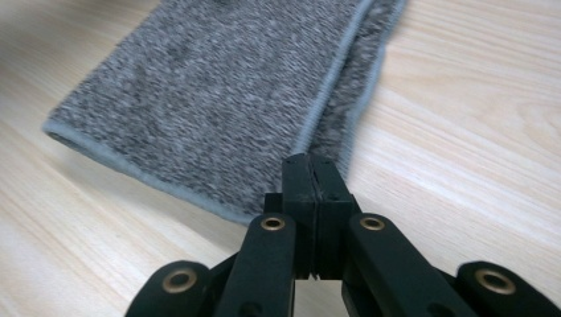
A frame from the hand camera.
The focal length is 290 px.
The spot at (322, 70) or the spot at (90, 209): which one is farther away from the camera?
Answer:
spot at (322, 70)
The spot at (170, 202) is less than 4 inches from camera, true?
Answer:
no
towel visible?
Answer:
yes
